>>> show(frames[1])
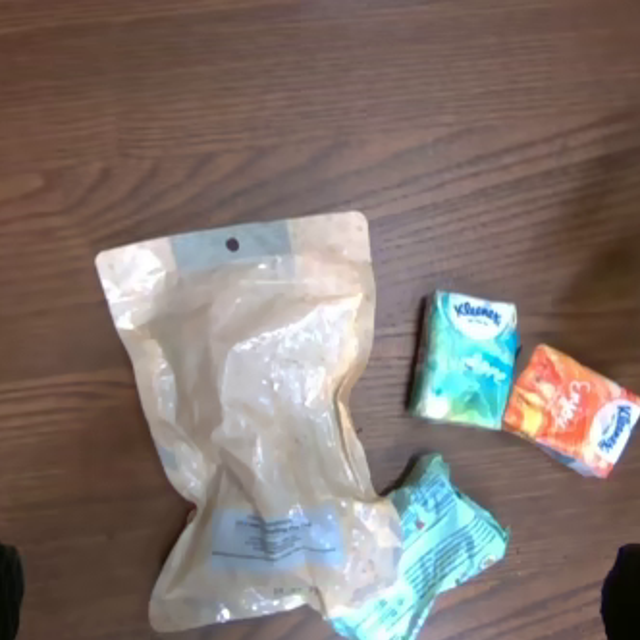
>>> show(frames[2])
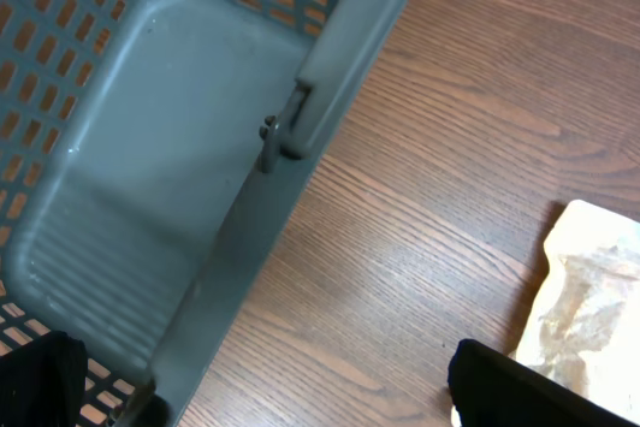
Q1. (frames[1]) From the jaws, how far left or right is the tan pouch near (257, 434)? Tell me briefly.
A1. Just about 2.6 centimeters left.

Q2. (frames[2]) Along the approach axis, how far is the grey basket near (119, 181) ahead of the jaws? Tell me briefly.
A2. Looks like 29.8 centimeters.

